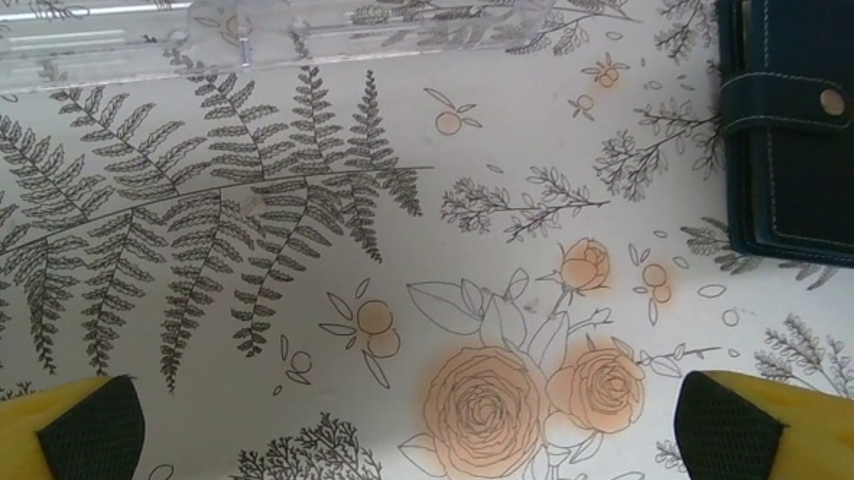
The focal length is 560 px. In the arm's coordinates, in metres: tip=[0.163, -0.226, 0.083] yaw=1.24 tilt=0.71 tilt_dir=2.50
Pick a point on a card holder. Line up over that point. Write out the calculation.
Card holder: at (789, 123)
Where the gripper would land: (342, 368)
Gap right in the picture ≈ 0.149 m
Gap up in the picture ≈ 0.077 m
Picture right, in the arm's axes = (cos(yaw), sin(yaw)) = (cos(1.24), sin(1.24)) = (0.325, 0.946)
Picture up, in the arm's axes = (-sin(yaw), cos(yaw)) = (-0.946, 0.325)
Move = gap right × picture right + gap up × picture up = 0.149 × (0.325, 0.946) + 0.077 × (-0.946, 0.325) = (-0.024, 0.166) m
Goal = tip + move = (0.163, -0.226) + (-0.024, 0.166) = (0.139, -0.060) m
Distance to move = √((-0.024)² + 0.166²) = 0.168 m
Already lined up (within 0.02 m)? 0.168 ≥ 0.02, so no
